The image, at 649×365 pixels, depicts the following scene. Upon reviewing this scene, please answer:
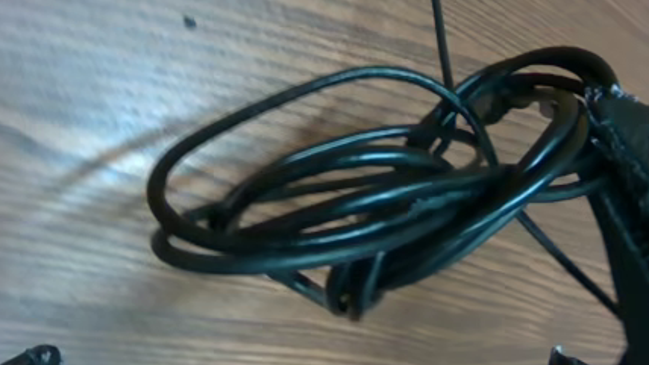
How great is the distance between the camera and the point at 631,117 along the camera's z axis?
0.481 feet

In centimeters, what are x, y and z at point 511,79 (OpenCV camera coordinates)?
(6.9, -3.8, 18.4)

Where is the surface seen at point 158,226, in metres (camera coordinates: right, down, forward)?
(-0.075, 0.020, 0.221)

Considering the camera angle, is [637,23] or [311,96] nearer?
[311,96]

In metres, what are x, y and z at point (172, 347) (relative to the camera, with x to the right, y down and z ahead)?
(-0.072, 0.078, 0.227)

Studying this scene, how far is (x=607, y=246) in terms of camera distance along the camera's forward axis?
0.484 ft

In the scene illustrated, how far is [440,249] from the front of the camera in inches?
4.88

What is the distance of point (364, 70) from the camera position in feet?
0.925

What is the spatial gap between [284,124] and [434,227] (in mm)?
147

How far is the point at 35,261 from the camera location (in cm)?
19.7

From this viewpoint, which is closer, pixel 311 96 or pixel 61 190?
pixel 61 190

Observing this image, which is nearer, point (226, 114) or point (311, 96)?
point (226, 114)

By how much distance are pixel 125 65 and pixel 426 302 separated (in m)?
0.220

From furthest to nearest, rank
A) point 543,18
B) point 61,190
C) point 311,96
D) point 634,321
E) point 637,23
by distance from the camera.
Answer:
1. point 637,23
2. point 543,18
3. point 311,96
4. point 61,190
5. point 634,321

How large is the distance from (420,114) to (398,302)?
11.6cm

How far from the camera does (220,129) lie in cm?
23.9

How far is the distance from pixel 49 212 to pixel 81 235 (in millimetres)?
16

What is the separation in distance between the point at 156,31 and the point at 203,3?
27 mm

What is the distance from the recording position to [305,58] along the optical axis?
0.264 m

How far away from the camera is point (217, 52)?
0.783 ft

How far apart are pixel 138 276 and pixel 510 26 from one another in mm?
293

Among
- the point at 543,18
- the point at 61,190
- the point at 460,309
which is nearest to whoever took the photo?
the point at 61,190

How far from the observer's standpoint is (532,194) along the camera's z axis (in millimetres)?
126
